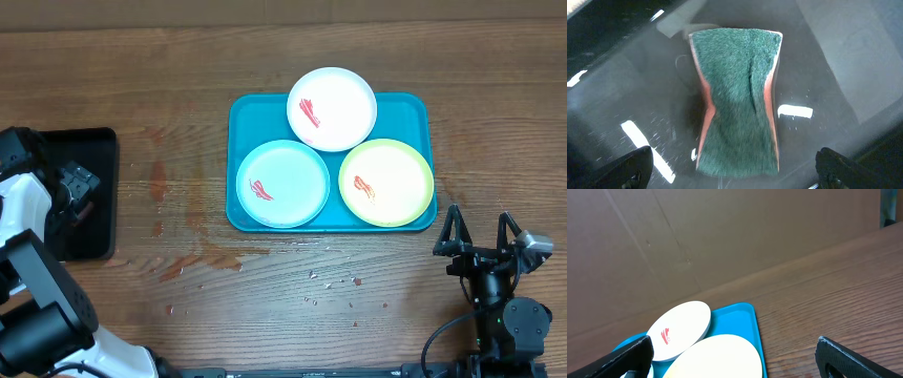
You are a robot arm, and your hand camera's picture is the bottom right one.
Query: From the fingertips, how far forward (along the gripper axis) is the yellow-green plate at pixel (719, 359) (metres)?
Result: ~0.162 m.
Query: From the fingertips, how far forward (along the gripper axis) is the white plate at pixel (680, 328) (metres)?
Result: ~0.295 m.
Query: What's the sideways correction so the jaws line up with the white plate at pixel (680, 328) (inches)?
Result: 5.7 in to the left.
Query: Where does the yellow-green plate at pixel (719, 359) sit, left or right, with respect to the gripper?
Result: Left.
